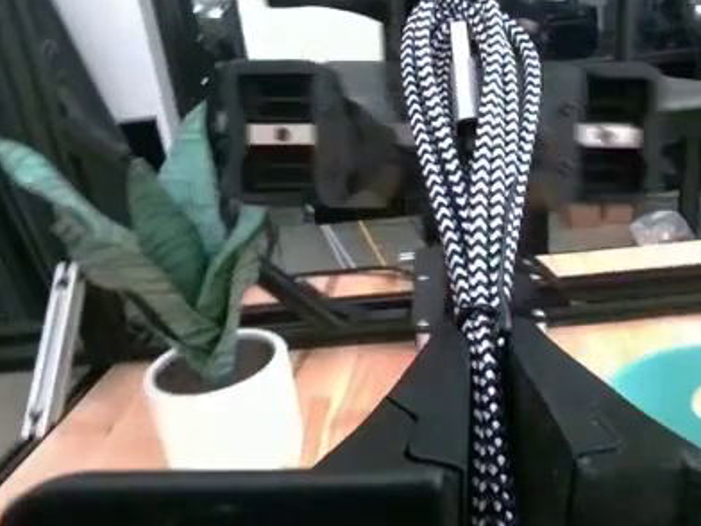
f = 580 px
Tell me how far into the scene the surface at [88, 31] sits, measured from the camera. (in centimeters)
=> I'd say 285.4 centimeters.
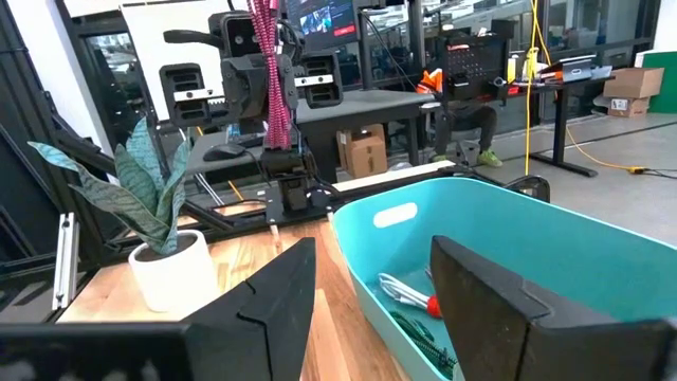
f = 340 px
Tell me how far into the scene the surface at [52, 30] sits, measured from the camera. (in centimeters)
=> I'd say 244.3 centimeters.
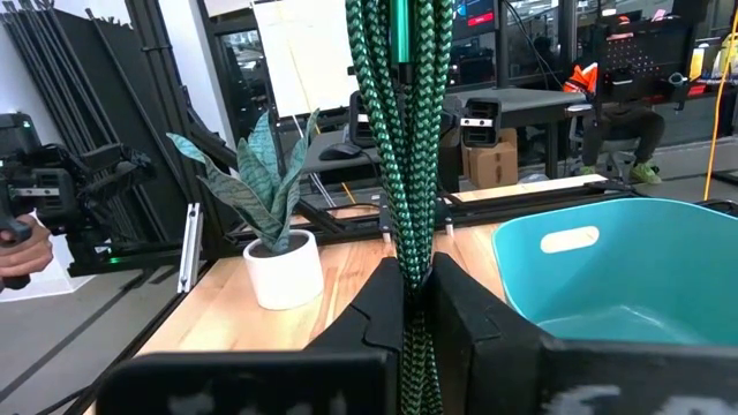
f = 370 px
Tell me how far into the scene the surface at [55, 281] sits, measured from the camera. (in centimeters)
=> I'd say 234.5 centimeters.
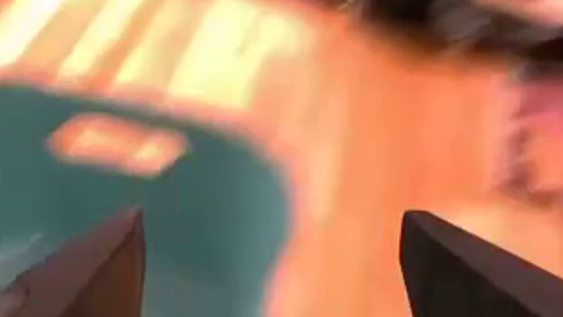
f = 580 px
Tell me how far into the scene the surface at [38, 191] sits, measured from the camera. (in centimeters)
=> I'd say 30.4 centimeters.
